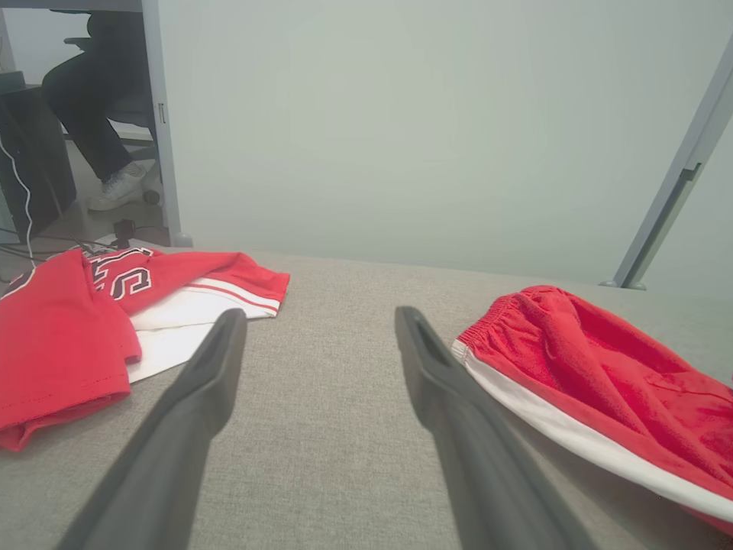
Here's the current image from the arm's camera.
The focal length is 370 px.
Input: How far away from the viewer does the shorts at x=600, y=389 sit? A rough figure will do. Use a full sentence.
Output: In camera coordinates, the shorts at x=600, y=389 have a depth of 27 centimetres.
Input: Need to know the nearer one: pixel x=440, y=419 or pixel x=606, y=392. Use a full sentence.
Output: Comparing pixel x=440, y=419 and pixel x=606, y=392, the smaller distance from the camera belongs to pixel x=440, y=419.
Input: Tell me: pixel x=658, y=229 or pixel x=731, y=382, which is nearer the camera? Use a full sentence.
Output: Looking at pixel x=658, y=229 and pixel x=731, y=382, what sits nearer the lens is pixel x=731, y=382.
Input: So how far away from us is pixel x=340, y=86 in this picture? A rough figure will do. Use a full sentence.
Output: From the viewpoint of this photo, pixel x=340, y=86 is 67 centimetres away.
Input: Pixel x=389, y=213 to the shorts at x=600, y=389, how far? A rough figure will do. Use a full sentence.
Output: The 3D distance between pixel x=389, y=213 and the shorts at x=600, y=389 comes to 57 centimetres.
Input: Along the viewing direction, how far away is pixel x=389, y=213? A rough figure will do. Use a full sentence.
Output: From the viewpoint of this photo, pixel x=389, y=213 is 79 centimetres away.
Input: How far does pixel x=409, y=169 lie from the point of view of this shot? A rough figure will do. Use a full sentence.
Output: The image puts pixel x=409, y=169 at a depth of 75 centimetres.
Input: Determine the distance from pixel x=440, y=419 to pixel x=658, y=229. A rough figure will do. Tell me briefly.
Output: Straight-line distance, pixel x=440, y=419 to pixel x=658, y=229: 96 centimetres.
